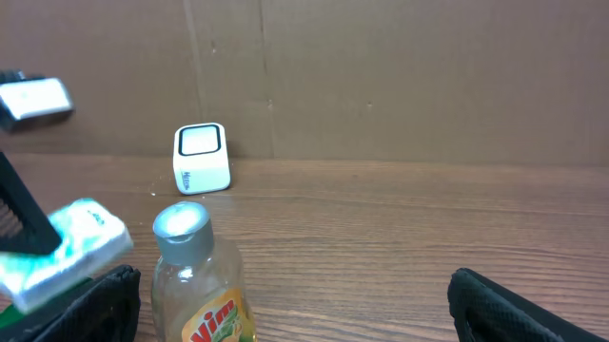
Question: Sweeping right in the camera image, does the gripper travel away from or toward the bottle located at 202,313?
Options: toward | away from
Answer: away from

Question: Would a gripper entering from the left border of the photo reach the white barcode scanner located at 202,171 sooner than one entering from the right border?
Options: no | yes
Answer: yes

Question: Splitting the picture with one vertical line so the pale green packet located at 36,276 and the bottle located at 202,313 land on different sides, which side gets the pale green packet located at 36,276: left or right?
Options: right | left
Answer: left

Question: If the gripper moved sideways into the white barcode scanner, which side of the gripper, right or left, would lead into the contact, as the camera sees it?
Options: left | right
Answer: left

